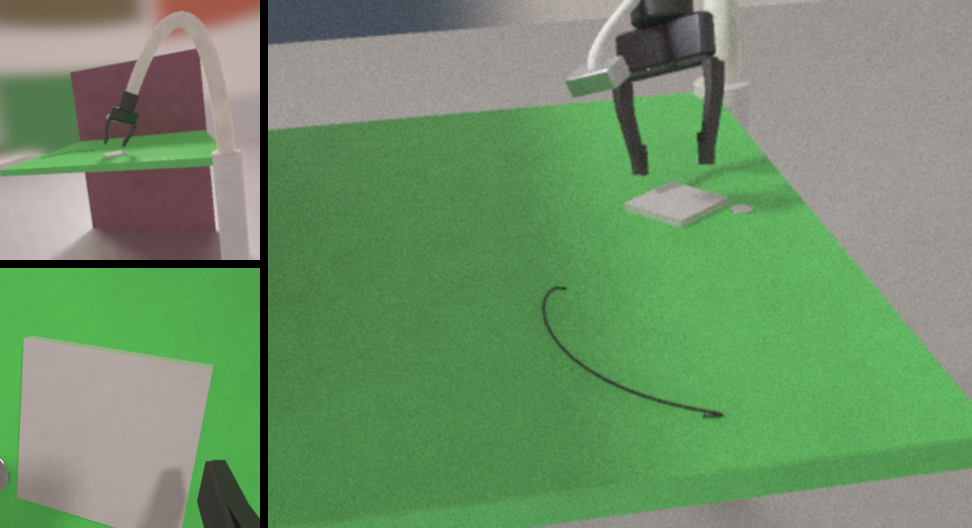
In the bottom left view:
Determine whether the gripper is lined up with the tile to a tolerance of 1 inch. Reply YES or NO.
YES
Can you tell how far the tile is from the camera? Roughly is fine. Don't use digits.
Six inches
